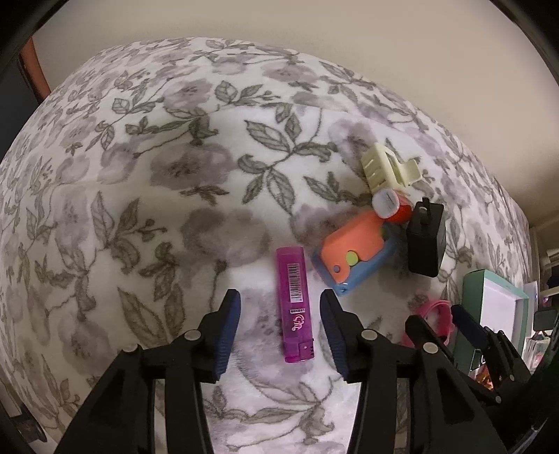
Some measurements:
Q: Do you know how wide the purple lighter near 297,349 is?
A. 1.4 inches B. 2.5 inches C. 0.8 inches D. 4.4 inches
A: C.
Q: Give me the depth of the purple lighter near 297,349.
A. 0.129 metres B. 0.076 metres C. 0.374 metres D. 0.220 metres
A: A.
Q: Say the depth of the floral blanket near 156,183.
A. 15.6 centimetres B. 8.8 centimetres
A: A.
